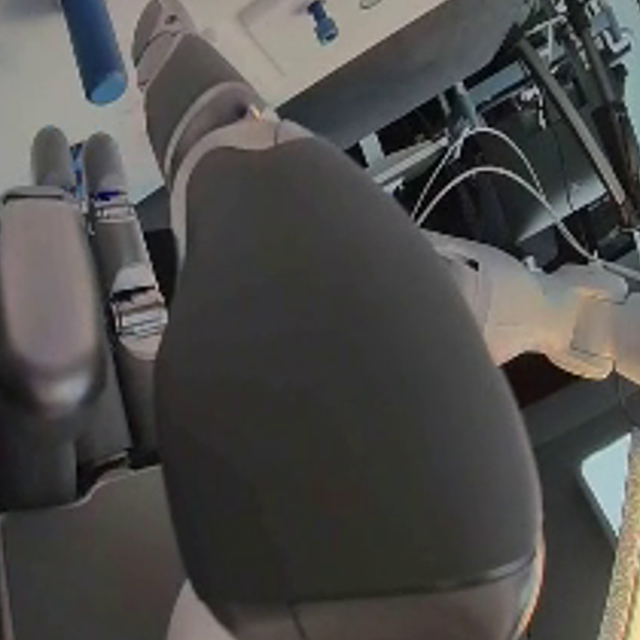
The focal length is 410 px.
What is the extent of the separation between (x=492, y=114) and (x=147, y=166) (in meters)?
1.43

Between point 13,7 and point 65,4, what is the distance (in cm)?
2.5

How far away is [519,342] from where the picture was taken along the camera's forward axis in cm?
48.1

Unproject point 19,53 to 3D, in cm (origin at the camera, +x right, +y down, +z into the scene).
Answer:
(-12.9, -9.2, 12.8)

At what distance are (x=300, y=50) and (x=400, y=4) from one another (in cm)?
9.2

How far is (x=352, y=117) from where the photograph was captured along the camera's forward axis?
54.9cm

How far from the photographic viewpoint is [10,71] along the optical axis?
133 millimetres

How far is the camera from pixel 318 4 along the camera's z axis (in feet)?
0.70

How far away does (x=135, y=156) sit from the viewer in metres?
0.29

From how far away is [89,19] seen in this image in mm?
108

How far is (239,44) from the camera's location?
0.22 m

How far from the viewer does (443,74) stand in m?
0.58

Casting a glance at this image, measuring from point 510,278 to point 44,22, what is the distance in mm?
486

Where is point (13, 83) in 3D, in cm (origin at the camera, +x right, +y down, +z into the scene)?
(-14.4, -8.8, 14.2)

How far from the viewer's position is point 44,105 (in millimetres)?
170

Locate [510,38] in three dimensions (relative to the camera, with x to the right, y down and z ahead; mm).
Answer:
(357, -367, 624)
